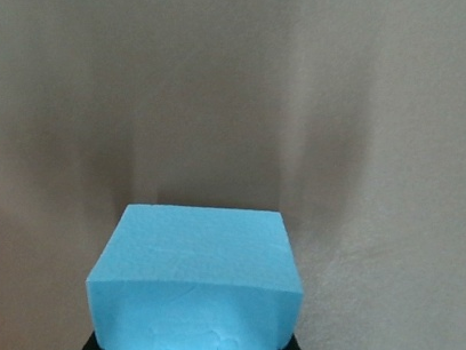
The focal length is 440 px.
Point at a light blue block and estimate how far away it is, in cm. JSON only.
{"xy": [193, 287], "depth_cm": 12.0}
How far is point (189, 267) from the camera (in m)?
0.13
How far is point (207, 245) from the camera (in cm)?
14.1
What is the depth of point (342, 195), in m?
0.17
